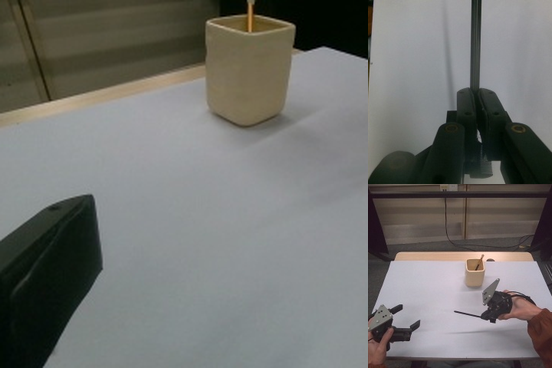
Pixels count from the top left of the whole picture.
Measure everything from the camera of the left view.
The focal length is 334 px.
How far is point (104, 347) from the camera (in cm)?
19.1
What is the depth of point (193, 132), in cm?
39.6
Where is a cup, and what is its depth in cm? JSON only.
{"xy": [250, 68], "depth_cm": 35.8}
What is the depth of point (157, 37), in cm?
161.9
